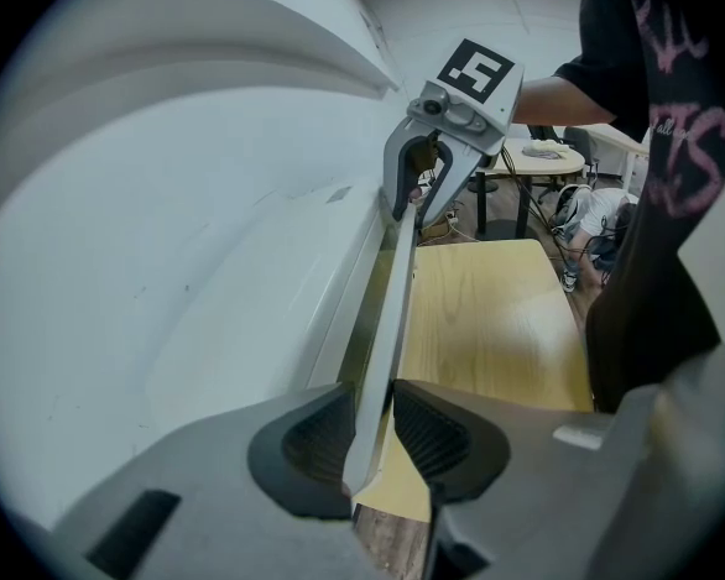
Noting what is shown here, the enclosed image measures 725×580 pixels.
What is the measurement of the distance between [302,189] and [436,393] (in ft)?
1.807

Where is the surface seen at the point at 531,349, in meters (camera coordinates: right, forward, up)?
(0.299, 0.253, -0.105)

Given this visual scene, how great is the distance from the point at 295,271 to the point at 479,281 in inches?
15.67

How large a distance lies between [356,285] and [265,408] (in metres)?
0.111

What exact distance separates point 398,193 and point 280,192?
35.1 cm

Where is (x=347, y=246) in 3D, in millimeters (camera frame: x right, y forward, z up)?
(-13, 152, 36)

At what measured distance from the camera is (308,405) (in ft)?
0.248

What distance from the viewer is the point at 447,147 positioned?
0.152 metres

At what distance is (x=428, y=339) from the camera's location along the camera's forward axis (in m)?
0.347

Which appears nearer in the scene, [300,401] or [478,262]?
[300,401]

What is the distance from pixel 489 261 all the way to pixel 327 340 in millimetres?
454

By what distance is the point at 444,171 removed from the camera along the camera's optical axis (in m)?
0.162

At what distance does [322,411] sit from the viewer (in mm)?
75

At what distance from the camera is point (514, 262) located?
377mm

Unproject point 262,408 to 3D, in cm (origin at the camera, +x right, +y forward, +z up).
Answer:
(-4.3, 6.7, -5.1)

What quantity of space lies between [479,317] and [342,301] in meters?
0.317

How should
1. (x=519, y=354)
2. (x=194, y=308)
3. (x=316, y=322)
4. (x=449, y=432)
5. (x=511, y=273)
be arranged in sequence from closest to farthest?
(x=449, y=432) → (x=316, y=322) → (x=194, y=308) → (x=519, y=354) → (x=511, y=273)

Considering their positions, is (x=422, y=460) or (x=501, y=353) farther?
(x=501, y=353)

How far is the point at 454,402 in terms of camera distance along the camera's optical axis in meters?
0.071

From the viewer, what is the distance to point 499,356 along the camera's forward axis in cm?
27.2

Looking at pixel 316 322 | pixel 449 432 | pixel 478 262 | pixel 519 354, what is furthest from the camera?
pixel 478 262

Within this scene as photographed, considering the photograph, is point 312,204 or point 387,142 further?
point 312,204

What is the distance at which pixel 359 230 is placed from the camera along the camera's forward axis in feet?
0.553
